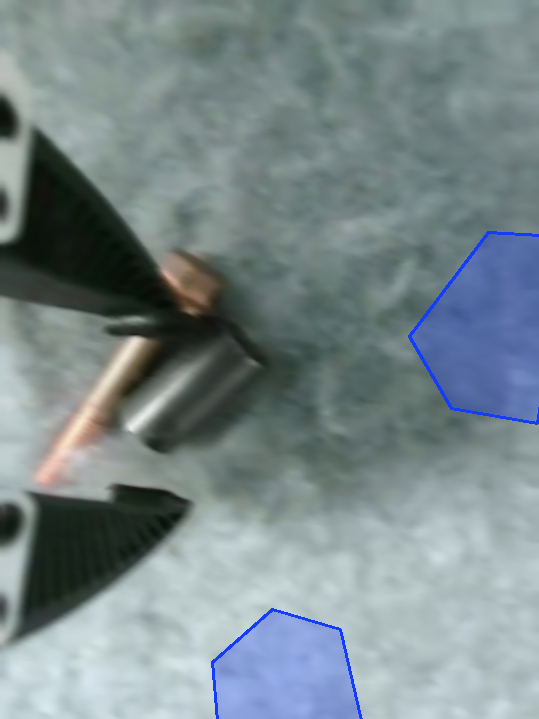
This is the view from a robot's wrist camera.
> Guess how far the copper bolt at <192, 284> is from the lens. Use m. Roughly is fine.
0.12 m
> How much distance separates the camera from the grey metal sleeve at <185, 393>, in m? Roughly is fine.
0.12 m
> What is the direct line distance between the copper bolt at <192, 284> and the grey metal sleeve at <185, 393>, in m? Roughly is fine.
0.03 m
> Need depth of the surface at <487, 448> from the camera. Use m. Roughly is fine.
0.12 m
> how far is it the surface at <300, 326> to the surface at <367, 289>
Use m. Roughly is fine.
0.02 m
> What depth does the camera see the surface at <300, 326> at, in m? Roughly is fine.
0.12 m
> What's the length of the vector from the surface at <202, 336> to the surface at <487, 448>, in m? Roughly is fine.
0.07 m
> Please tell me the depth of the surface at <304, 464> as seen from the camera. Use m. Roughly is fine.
0.13 m
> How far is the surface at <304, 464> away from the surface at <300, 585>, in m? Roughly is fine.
0.03 m
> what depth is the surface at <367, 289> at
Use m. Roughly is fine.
0.12 m
